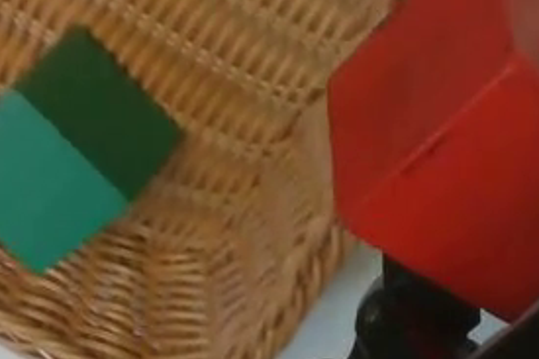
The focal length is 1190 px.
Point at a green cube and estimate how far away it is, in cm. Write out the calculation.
Position in the image: (53, 163)
Edge pixels: (0, 97), (118, 215)
Size in pixels = √((118 - 0)² + (215 - 97)²) = 167 px
Physical size ≈ 4.9 cm
Distance = focal length × physical size / size in pixels = 1190 × 4.9 / 167 = 34.9 cm
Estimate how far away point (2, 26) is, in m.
0.402
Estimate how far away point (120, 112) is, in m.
0.386
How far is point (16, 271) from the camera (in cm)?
43.1
